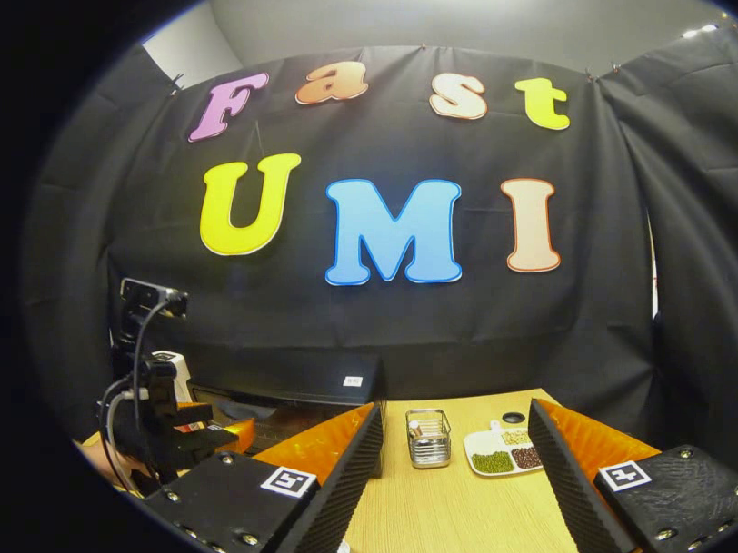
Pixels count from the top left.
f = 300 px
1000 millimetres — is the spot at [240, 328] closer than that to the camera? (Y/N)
Y

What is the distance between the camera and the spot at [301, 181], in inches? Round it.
28 inches

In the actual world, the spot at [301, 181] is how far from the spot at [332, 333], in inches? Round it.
18 inches

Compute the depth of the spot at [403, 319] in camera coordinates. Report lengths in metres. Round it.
0.68 metres

